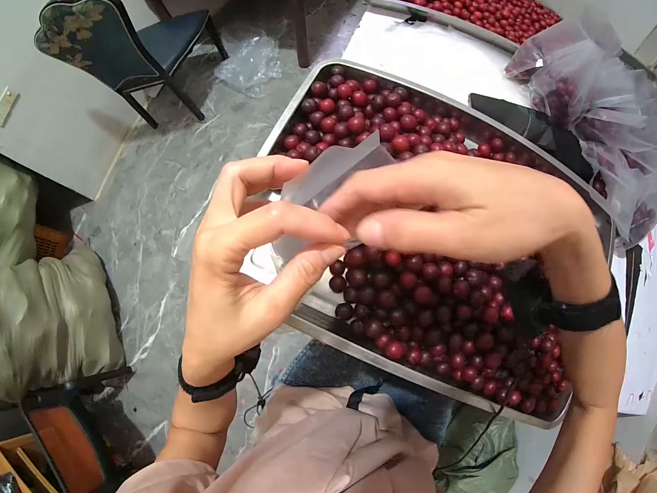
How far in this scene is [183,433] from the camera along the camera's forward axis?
25.4 centimetres

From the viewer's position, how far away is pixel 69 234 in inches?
50.38

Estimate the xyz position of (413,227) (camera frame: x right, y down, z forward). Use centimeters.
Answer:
(4.1, -0.9, 13.9)

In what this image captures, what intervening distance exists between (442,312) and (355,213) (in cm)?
22.9

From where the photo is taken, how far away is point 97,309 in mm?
1046

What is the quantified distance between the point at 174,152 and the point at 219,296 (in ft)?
5.10

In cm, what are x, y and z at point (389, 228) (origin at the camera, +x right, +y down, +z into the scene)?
(3.0, -0.9, 14.6)

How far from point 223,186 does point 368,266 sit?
0.746 feet

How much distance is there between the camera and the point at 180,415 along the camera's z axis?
258 mm

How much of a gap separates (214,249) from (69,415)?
4.052 feet

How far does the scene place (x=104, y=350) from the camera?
105.5 centimetres

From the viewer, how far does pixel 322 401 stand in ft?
1.52

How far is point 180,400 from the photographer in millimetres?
255

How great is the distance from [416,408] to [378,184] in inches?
19.50

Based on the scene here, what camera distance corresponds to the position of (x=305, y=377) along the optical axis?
52.4 cm

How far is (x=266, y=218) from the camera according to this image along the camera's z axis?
146 mm

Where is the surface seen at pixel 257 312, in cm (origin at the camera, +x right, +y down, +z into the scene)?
(-3.9, 3.6, 15.9)
